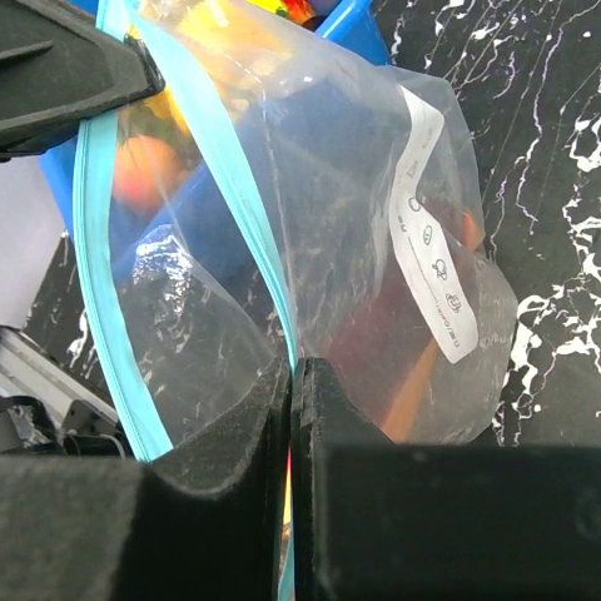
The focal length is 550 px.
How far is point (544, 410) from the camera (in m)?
0.342
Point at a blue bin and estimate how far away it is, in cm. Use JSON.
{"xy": [348, 28], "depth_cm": 35.1}
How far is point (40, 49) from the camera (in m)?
0.178
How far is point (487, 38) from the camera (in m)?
0.434
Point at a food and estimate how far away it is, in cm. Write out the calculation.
Pixel: (149, 168)
Opposite edges: (120, 200), (168, 144)
Apparent size = sqrt((168 - 120)^2 + (200 - 144)^2) = 74 px
Real size ≈ 2.5 cm
Distance from the camera = focal length * real size / apparent size = 550 * 2.5 / 74 = 18.6 cm
